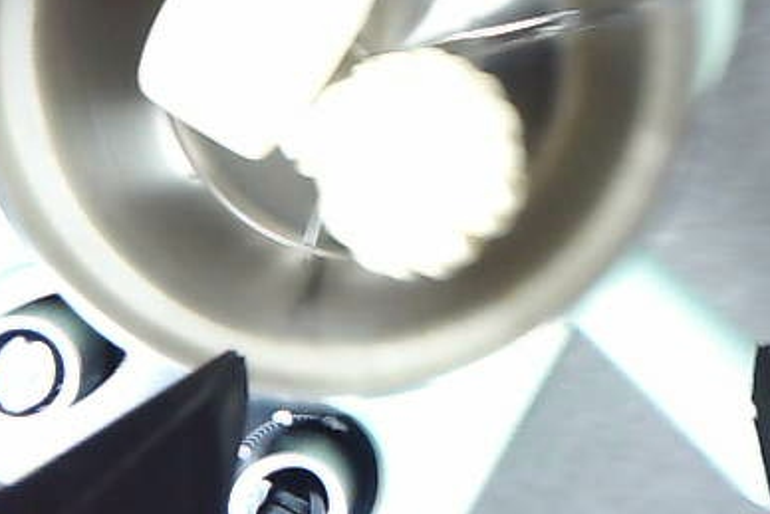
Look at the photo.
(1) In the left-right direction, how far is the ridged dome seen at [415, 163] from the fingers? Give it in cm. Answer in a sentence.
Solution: The horizontal offset in the image from the tool tip to the ridged dome seen at [415, 163] is 2.0 centimetres to the left.
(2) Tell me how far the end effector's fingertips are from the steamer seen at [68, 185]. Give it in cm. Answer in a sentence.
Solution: The separation between the fingertips and the steamer seen at [68, 185] measures 11.9 centimetres.
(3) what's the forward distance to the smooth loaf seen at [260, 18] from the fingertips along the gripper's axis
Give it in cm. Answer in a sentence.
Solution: The gripper's remaining advance to be level with the smooth loaf seen at [260, 18] is 8.7 centimetres.
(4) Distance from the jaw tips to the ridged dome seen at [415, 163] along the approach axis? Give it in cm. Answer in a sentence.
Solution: The axial distance from the jaws to the ridged dome seen at [415, 163] is 8.9 centimetres.
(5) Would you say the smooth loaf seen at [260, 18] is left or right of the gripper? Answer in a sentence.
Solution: The side of the gripper that the smooth loaf seen at [260, 18] is on is the left.
